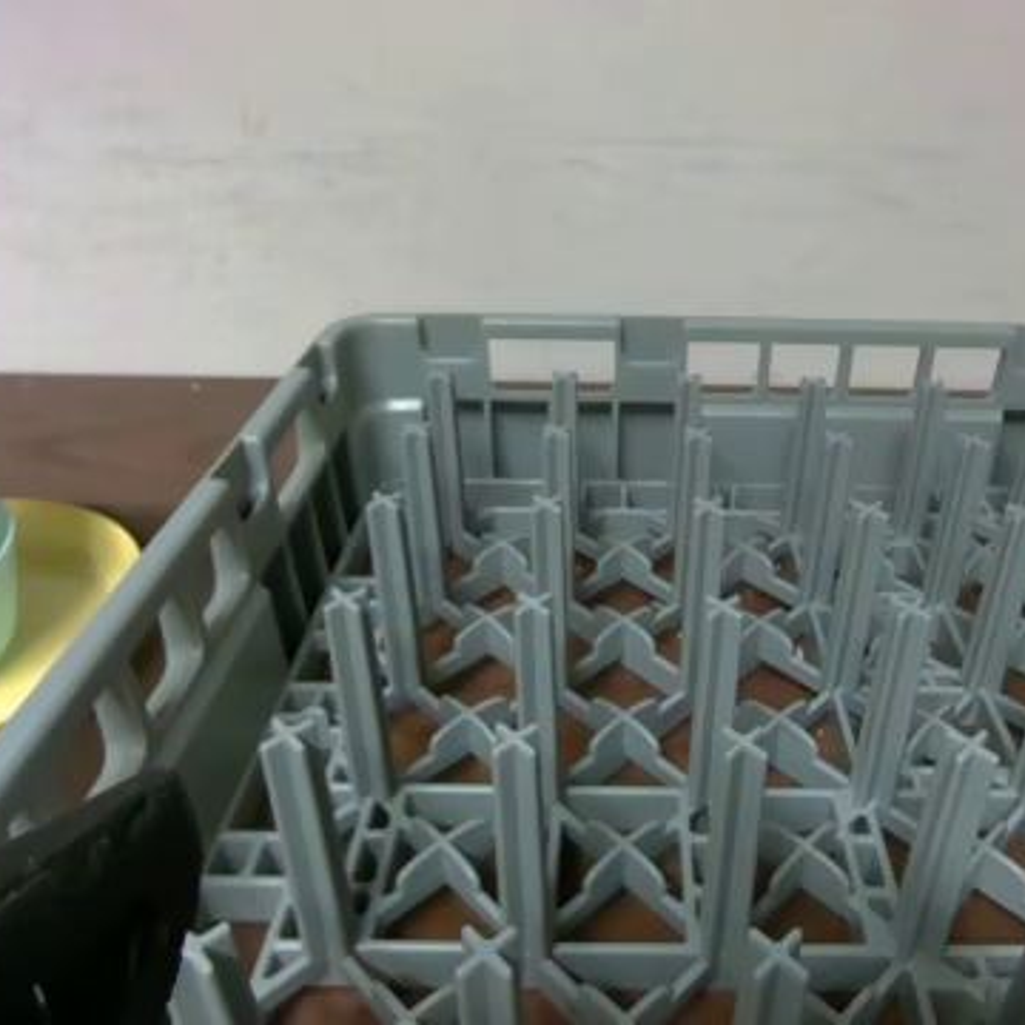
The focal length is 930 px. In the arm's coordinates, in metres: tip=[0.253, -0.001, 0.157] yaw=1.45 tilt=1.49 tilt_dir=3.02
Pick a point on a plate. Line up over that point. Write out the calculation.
Plate: pixel (49, 610)
Where the gripper would land: below the image
Offset right in the image: about -0.250 m
Offset up in the image: about 0.253 m
Image right, in the arm's axes = (cos(yaw), sin(yaw)) = (cos(1.45), sin(1.45)) = (0.121, 0.993)
Image up, in the arm's axes = (-sin(yaw), cos(yaw)) = (-0.993, 0.121)
Move = offset right * image right + offset up * image up = -0.250 * (0.121, 0.993) + 0.253 * (-0.993, 0.121) = (-0.281, -0.218) m
Goal = tip + move = (0.253, -0.001) + (-0.281, -0.218) = (-0.028, -0.219) m
Length of the move = sqrt((-0.281)^2 + (-0.218)^2) = 0.356 m
Lined up before moving (within 0.02 m)? 0.356 >= 0.02, so no
